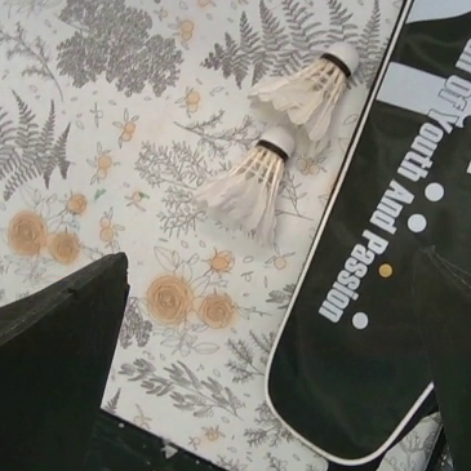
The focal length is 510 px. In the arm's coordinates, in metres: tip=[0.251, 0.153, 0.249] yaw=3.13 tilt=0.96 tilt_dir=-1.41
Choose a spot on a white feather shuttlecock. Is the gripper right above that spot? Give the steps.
White feather shuttlecock: at (309, 93)
Spot straight below the gripper: (349, 246)
Offset right in the image ≈ -0.022 m
Offset up in the image ≈ 0.104 m
Image right, in the arm's axes = (cos(yaw), sin(yaw)) = (cos(3.13), sin(3.13)) = (-1.000, 0.012)
Image up, in the arm's axes = (-sin(yaw), cos(yaw)) = (-0.012, -1.000)
Move = offset right × image right + offset up × image up = -0.022 × (-1.000, 0.012) + 0.104 × (-0.012, -1.000) = (0.021, -0.104) m
New position = tip + move = (0.251, 0.153) + (0.021, -0.104) = (0.272, 0.049) m
Length of the move = √(0.021² + (-0.104)²) = 0.106 m
Lined up (within 0.02 m)? 0.106 ≥ 0.02, so no
